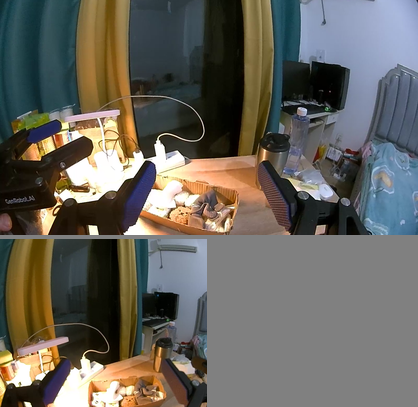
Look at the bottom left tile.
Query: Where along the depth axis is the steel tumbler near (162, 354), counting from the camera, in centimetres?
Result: around 43 centimetres
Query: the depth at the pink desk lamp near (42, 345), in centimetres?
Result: around 24 centimetres
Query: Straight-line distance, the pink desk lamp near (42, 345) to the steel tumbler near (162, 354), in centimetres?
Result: around 46 centimetres
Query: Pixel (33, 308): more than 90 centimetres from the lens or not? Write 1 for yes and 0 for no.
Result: 0
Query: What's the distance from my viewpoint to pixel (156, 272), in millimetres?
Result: around 1815 millimetres
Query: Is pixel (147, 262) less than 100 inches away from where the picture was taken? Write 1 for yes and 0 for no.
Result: 1
